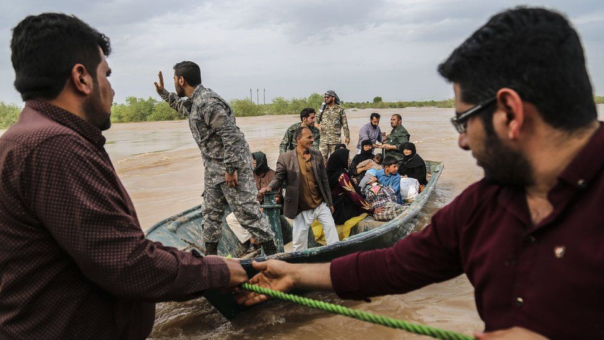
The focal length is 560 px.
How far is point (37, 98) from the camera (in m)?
2.320
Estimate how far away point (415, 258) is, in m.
2.333
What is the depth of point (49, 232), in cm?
222.4
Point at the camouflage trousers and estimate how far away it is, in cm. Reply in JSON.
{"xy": [238, 207], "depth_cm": 454.6}
